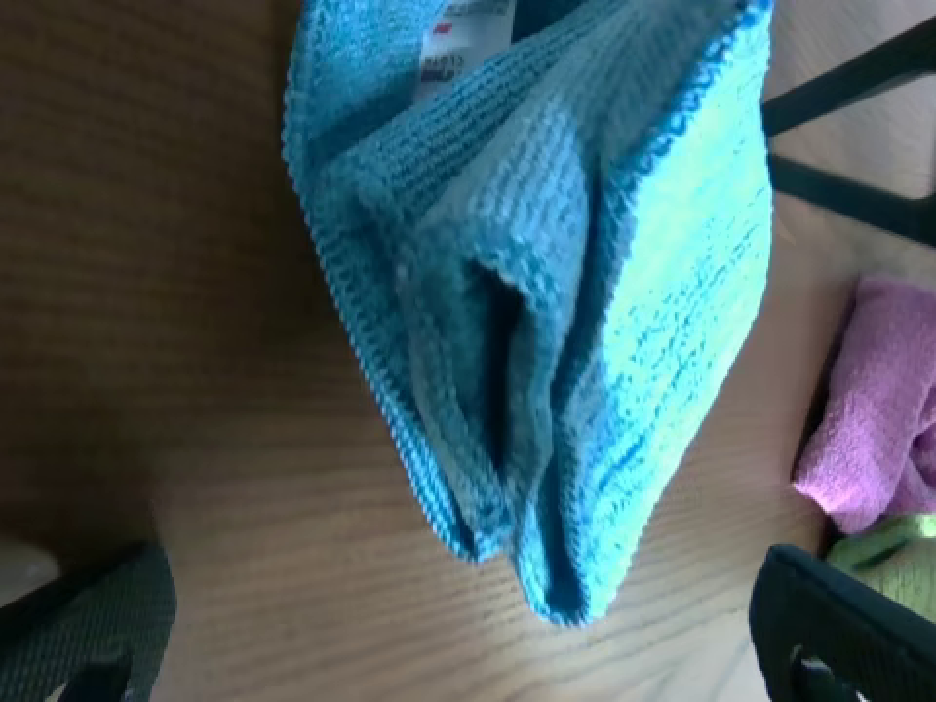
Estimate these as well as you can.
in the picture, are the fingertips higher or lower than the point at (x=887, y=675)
higher
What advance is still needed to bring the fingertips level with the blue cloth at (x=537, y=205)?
about 1.0 centimetres
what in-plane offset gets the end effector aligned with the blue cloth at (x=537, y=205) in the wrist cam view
right 1.1 centimetres; up 5.3 centimetres
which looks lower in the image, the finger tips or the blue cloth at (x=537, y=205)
the finger tips
